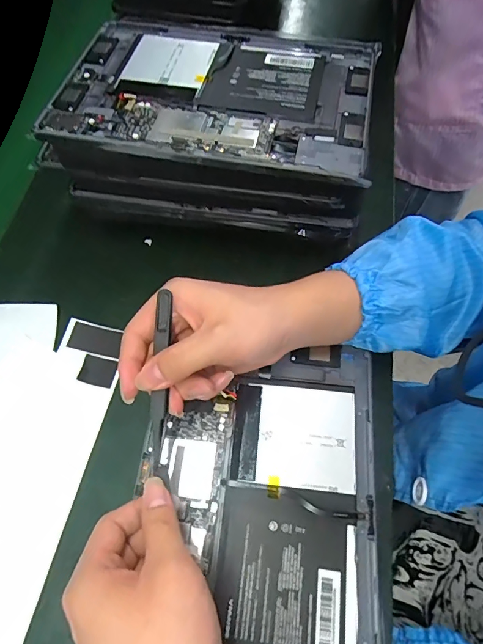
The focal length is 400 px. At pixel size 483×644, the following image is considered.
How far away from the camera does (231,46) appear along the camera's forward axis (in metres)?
0.37

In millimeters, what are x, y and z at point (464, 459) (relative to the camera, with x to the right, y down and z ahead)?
(149, 92, 265)

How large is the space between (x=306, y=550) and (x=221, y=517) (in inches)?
2.38

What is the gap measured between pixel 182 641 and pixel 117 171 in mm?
315

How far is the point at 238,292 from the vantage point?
0.861 ft

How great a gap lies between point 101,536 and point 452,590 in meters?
0.23

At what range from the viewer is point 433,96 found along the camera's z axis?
51.9 cm

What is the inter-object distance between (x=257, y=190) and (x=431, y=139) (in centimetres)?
39.7

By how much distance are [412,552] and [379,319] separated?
18.1 cm

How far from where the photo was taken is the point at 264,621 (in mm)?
249

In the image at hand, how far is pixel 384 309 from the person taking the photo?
0.29 m

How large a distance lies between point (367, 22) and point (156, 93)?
0.47 meters

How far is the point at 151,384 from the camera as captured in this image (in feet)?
0.81

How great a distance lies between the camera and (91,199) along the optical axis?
1.173ft

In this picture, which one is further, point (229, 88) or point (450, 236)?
point (229, 88)

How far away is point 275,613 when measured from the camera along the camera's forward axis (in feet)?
0.82

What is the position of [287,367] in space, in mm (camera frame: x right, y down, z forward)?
(37, 37, 323)

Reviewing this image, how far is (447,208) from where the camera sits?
683 millimetres

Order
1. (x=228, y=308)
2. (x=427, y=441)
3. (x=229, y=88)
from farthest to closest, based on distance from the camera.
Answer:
1. (x=229, y=88)
2. (x=427, y=441)
3. (x=228, y=308)

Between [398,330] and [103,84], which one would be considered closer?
[398,330]

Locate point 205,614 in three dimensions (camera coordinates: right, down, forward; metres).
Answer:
(-0.017, 0.140, 0.191)

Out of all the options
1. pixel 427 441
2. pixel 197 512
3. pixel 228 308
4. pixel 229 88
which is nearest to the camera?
pixel 228 308

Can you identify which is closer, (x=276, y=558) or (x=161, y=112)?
(x=276, y=558)
